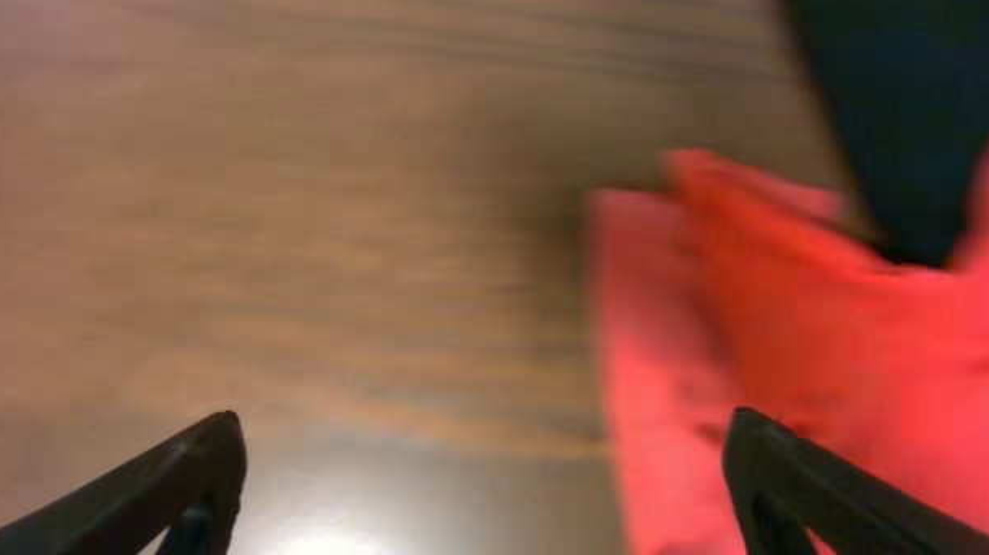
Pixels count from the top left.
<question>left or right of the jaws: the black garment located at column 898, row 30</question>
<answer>Right</answer>
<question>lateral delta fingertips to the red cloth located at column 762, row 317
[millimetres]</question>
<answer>Right: 122mm</answer>
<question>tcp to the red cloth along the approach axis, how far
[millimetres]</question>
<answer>About 127mm</answer>
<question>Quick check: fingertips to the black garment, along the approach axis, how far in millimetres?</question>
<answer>About 201mm</answer>
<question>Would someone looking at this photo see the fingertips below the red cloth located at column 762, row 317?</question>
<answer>Yes</answer>
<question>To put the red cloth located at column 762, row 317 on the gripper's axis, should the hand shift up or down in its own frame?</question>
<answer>Down</answer>
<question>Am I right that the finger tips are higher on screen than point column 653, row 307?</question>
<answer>No</answer>
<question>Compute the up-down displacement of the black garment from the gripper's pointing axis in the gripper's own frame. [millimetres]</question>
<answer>Up: 68mm</answer>
